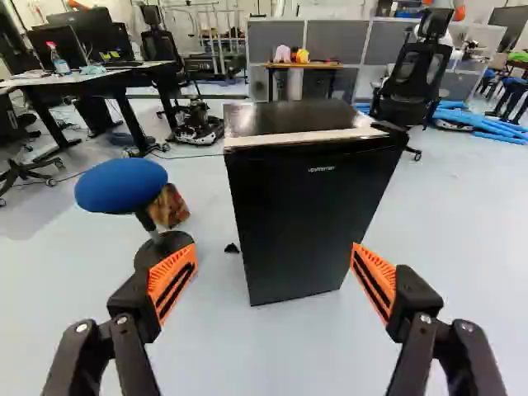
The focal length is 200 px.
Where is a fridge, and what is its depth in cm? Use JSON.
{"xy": [301, 214], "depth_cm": 59.0}
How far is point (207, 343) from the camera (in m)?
0.827
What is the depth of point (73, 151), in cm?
231.1
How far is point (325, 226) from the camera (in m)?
0.649
